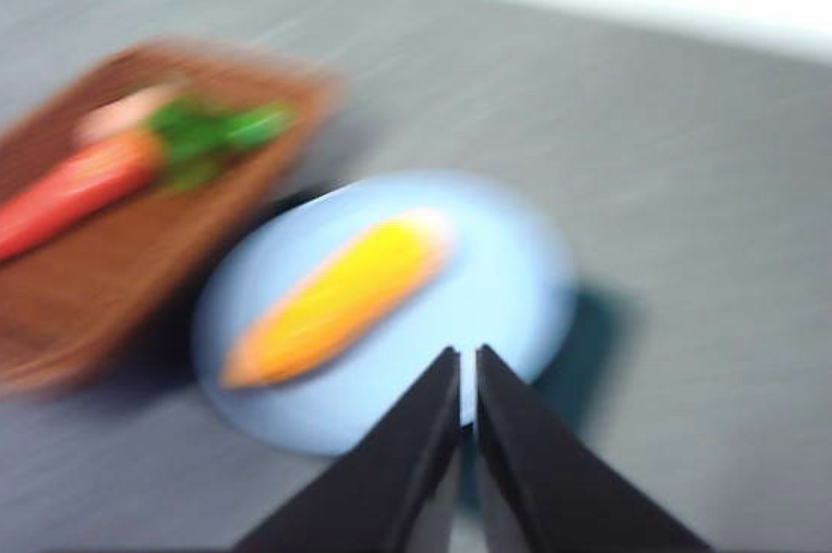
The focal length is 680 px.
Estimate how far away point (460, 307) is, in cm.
42.7
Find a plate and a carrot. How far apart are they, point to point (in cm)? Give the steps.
Plate: pixel (506, 296), depth: about 42.9 cm
Carrot: pixel (59, 197), depth: about 44.8 cm
Difference across the image: about 29.7 cm
Depth difference = 44.8 - 42.9 = 1.9 cm
Total distance = sqrt(difference across the image^2 + depth difference^2) = sqrt(29.7^2 + 1.9^2) = 29.8 cm
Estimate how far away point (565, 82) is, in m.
0.643
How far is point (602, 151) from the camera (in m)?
0.566
